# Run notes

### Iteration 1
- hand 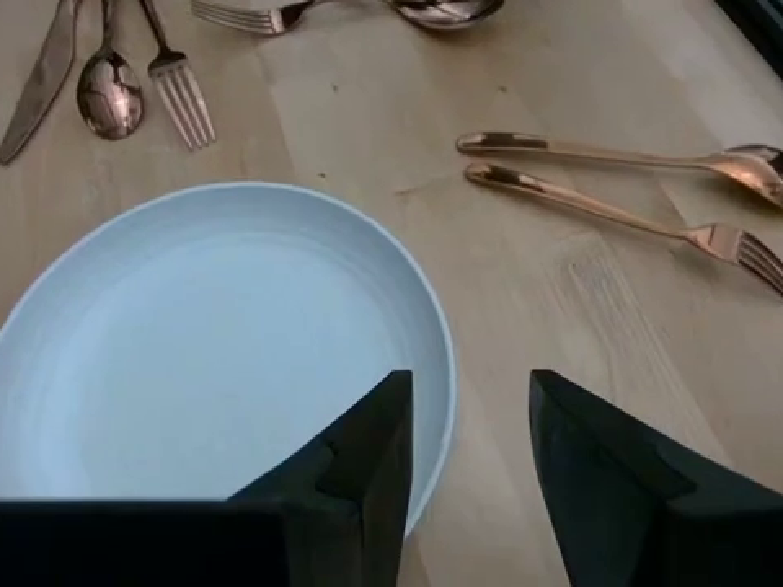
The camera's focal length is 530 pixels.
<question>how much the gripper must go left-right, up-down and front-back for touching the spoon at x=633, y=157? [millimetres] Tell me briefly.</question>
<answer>108 millimeters right, 25 millimeters up and 207 millimeters forward to reach the spoon at x=633, y=157.</answer>
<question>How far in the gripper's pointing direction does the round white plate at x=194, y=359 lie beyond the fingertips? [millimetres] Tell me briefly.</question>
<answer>Around 120 millimeters forward.</answer>

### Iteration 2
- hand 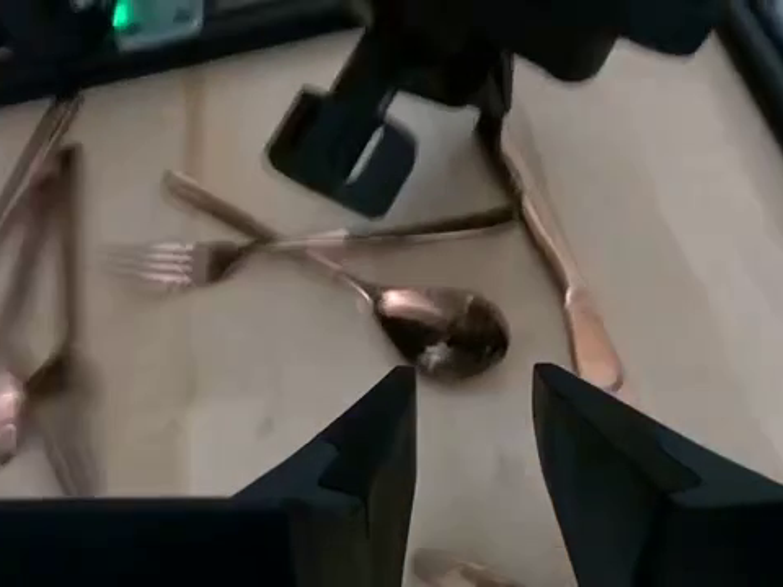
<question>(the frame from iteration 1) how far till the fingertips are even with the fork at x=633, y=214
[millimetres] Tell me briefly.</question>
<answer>That'd be 179 millimeters.</answer>

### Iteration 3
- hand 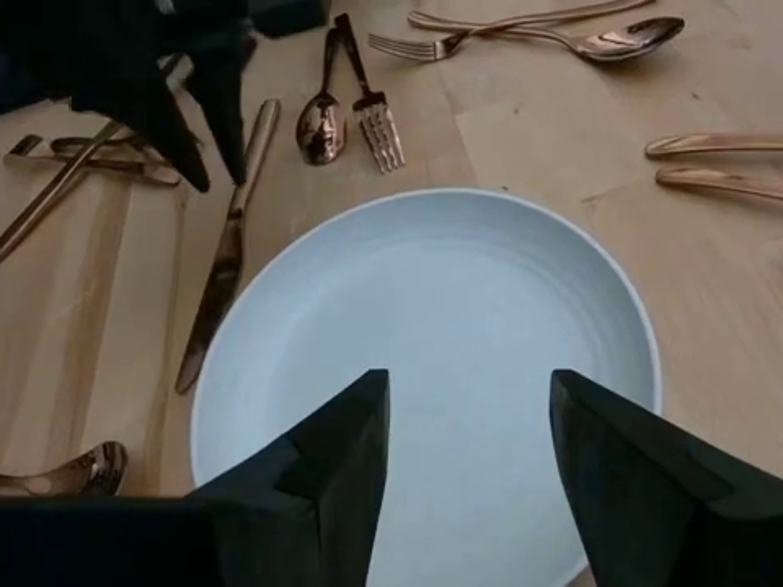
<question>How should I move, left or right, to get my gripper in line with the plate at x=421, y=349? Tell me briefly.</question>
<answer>I'm going with left.</answer>
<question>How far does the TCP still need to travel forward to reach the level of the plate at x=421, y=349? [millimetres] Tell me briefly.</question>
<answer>127 millimeters from the fingertips.</answer>

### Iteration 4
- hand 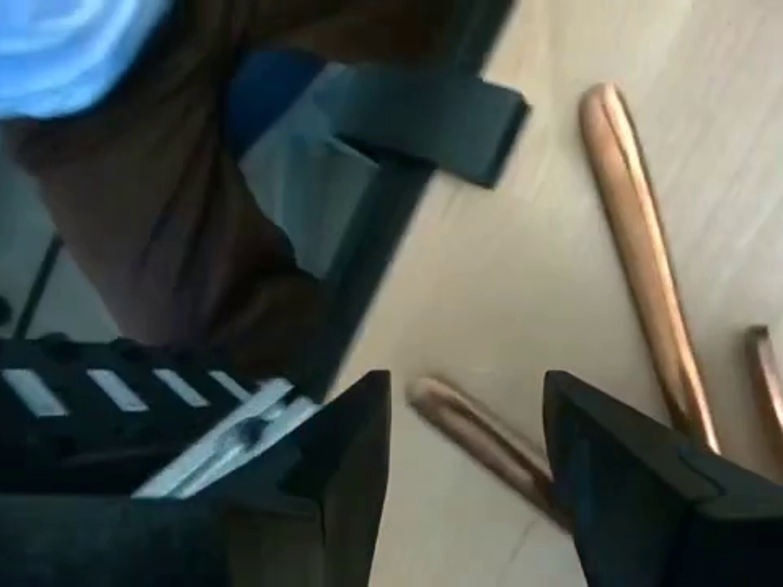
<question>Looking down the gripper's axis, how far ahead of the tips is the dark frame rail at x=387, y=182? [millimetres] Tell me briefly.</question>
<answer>The dark frame rail at x=387, y=182: 64 millimeters.</answer>

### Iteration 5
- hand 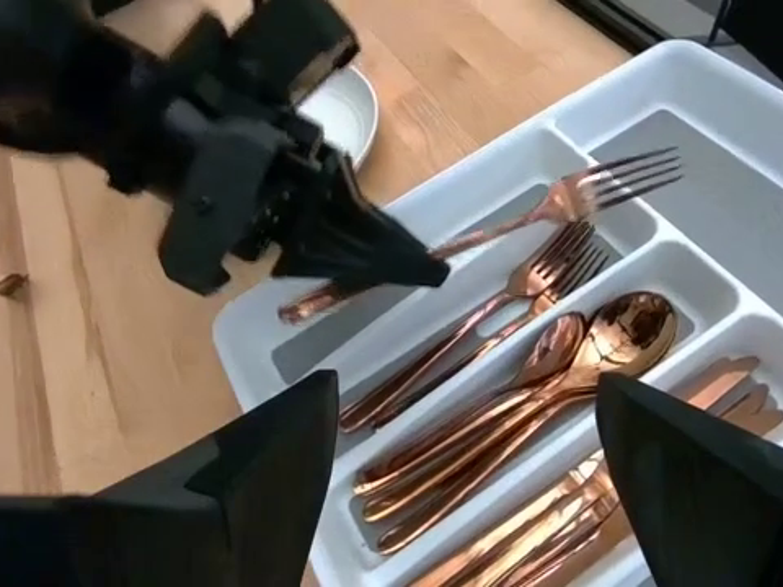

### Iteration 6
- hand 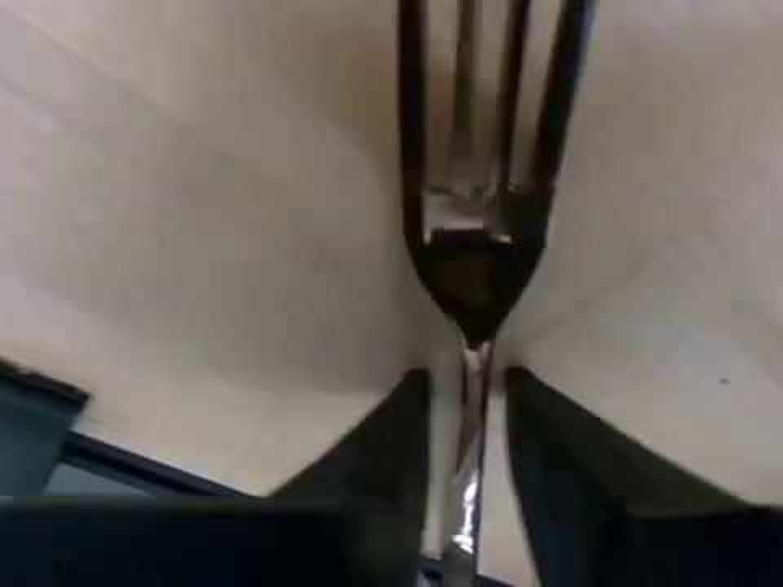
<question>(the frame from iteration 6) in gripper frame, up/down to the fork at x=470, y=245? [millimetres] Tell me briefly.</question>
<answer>The fork at x=470, y=245 is 36 millimeters up.</answer>
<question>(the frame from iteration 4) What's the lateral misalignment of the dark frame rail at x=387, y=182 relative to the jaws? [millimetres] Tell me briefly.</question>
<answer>It's 21 millimeters left.</answer>
